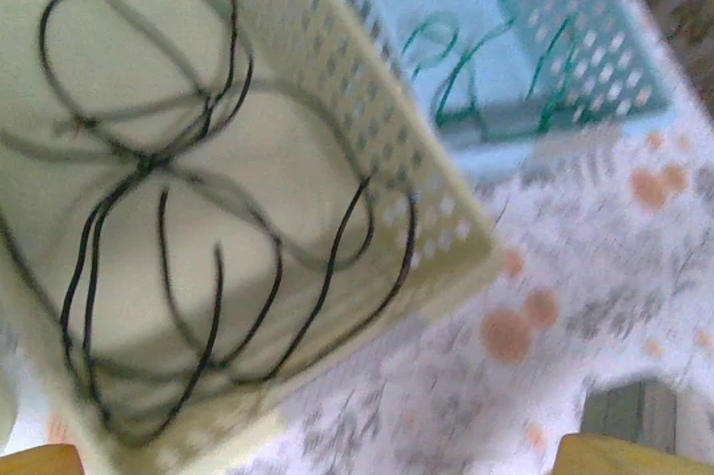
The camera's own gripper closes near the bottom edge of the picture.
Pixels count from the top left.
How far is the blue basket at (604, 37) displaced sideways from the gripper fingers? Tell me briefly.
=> Roughly 21.1 centimeters right for the blue basket at (604, 37).
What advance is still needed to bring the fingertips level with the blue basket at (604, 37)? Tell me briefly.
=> Close to 34.0 centimeters.
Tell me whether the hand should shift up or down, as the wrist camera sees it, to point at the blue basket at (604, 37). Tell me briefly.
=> Looks like up.
